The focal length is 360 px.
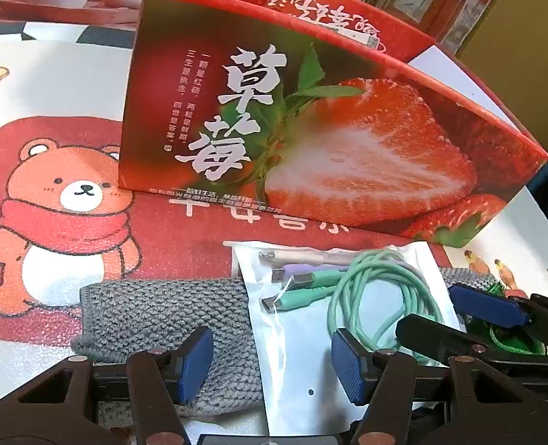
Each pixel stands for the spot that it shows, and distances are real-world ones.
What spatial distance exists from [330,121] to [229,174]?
0.067 metres

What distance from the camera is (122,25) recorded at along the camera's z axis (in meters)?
0.488

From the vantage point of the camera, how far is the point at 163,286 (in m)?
0.171

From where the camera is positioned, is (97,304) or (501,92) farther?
(501,92)

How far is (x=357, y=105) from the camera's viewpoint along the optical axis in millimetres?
183

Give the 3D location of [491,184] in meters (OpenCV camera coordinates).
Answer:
(0.169, -0.032, 0.242)

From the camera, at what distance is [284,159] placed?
20.9 centimetres

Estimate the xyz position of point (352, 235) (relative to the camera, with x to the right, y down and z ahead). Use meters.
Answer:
(0.058, 0.010, 0.260)

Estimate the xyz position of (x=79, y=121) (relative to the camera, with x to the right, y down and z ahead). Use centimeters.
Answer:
(-14.7, -7.9, 23.7)

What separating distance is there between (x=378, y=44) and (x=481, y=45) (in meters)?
0.384

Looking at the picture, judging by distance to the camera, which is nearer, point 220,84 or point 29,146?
point 220,84

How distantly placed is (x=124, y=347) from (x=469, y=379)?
0.437ft

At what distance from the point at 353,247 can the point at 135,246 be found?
0.149 m

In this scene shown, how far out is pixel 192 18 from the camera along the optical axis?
0.138 metres

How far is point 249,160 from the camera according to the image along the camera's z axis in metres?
0.206

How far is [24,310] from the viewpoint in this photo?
14.0 centimetres

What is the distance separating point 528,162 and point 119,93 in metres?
0.341

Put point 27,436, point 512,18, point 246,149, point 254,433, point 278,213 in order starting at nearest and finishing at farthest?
1. point 27,436
2. point 254,433
3. point 246,149
4. point 278,213
5. point 512,18

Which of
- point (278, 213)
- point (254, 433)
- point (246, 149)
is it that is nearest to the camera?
point (254, 433)

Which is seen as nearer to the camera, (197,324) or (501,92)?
(197,324)

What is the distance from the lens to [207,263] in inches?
7.89

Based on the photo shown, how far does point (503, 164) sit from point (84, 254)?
0.283 metres

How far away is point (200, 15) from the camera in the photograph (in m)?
0.138
